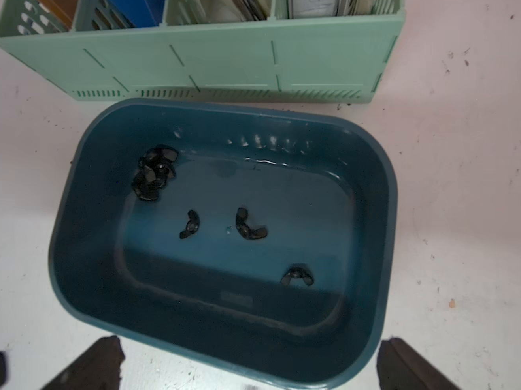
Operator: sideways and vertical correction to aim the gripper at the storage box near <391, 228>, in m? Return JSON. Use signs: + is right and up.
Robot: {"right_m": 0.083, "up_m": 0.002}
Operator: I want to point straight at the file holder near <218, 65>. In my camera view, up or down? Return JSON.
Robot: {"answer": "up"}
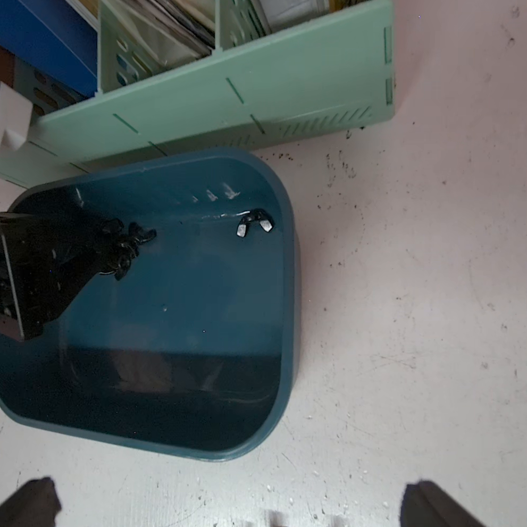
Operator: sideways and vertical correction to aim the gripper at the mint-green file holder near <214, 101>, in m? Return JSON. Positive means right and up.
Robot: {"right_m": -0.016, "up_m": 0.092}
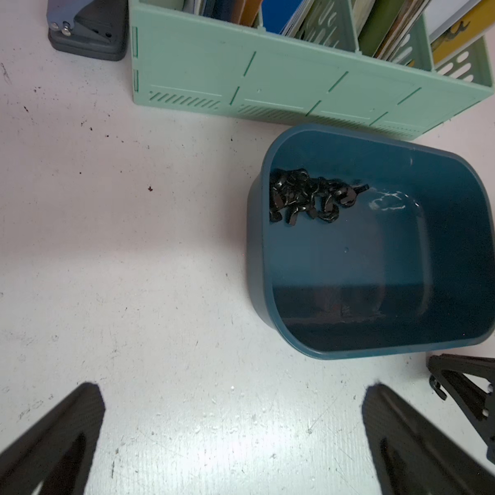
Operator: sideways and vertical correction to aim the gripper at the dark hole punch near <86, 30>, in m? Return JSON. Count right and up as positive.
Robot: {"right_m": -0.114, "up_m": 0.130}
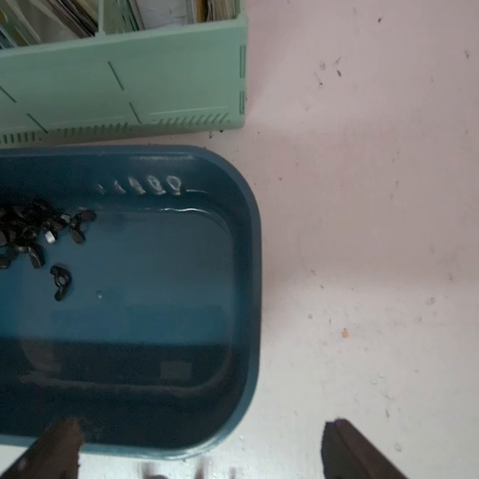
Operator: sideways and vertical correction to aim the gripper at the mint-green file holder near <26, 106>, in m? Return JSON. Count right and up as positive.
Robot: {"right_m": -0.138, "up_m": 0.088}
